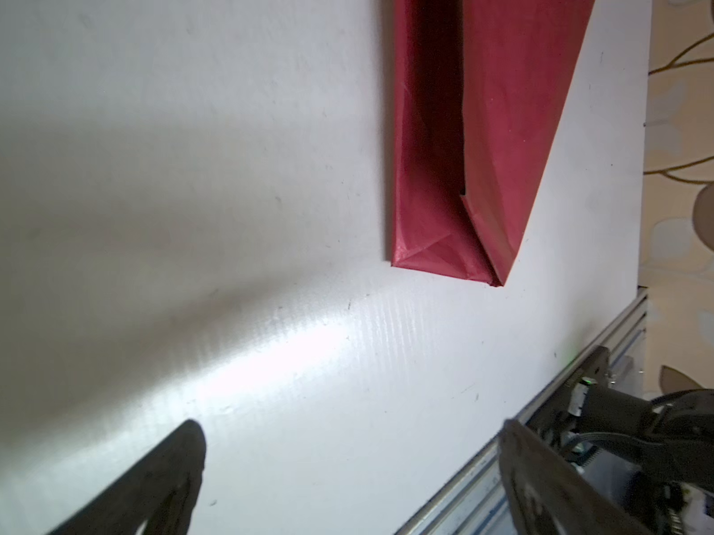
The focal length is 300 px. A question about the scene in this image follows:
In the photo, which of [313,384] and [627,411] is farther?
[627,411]

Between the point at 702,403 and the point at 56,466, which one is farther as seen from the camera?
the point at 702,403

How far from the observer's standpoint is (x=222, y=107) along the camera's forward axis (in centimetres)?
12.4

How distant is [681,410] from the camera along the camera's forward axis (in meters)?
0.286

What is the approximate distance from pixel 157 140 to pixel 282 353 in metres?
0.101

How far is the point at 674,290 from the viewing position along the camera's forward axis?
503 mm

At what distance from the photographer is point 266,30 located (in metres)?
0.131

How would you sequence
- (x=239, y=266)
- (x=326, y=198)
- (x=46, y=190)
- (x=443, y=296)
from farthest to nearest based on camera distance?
(x=443, y=296) → (x=326, y=198) → (x=239, y=266) → (x=46, y=190)

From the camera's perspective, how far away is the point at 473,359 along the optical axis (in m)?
0.244

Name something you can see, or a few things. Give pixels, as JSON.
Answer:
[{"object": "red wrapping sheet", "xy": [504, 139]}]

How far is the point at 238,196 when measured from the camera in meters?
0.131

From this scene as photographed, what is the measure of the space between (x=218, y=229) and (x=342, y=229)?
2.44 inches

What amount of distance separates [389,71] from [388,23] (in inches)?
0.92

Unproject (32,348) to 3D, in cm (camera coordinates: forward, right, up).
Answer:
(9.9, -10.9, -2.5)

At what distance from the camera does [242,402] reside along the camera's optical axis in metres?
0.140

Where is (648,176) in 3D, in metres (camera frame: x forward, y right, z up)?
(0.495, 0.477, 0.139)

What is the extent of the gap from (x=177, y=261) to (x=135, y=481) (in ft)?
0.246

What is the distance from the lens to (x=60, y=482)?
10.6 centimetres
